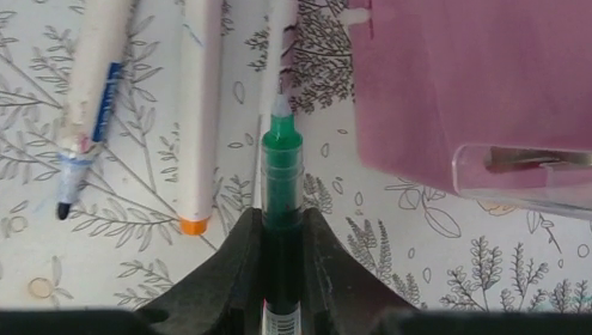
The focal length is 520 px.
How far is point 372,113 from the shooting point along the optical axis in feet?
0.60

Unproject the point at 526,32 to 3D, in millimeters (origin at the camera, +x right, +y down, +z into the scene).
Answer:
(49, -29, 110)

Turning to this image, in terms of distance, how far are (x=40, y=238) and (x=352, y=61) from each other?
0.13m

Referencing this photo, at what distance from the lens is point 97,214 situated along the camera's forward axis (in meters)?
0.19

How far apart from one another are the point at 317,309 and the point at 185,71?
0.12m

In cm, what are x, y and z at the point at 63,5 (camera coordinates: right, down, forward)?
(-7.9, -5.5, 17.1)

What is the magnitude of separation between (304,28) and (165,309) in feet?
0.44

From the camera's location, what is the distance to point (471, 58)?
0.418ft

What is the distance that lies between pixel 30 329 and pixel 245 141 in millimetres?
162

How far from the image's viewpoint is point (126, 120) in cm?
18.4

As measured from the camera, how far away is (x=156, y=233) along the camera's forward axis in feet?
0.65

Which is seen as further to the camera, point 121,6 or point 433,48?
point 121,6

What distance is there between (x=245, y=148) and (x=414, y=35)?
77 mm

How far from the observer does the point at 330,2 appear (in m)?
0.19

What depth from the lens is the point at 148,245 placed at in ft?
0.65

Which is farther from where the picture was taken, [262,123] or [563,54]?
[262,123]

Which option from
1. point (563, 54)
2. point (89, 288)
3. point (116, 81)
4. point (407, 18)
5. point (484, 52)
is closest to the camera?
point (563, 54)

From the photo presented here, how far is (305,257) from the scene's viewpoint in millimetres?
105

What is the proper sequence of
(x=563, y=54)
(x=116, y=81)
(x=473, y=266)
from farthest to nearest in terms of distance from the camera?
(x=473, y=266) → (x=116, y=81) → (x=563, y=54)

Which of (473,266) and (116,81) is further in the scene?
(473,266)

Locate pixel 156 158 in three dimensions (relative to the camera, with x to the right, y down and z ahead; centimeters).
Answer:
(-5.2, -0.3, 19.0)

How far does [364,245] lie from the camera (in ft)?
0.70
